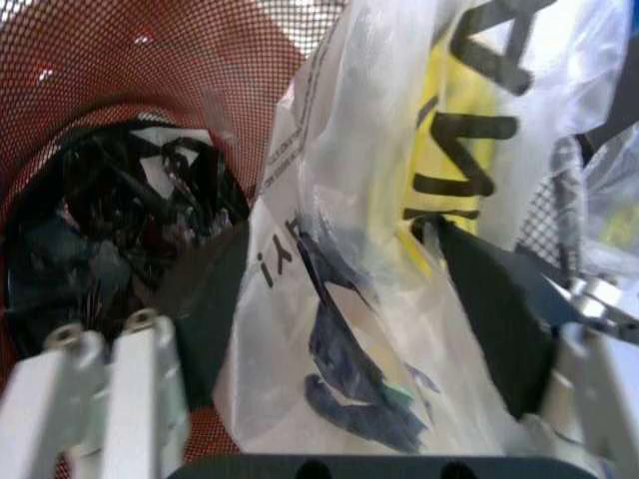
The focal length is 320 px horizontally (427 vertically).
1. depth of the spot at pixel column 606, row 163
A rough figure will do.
0.58m
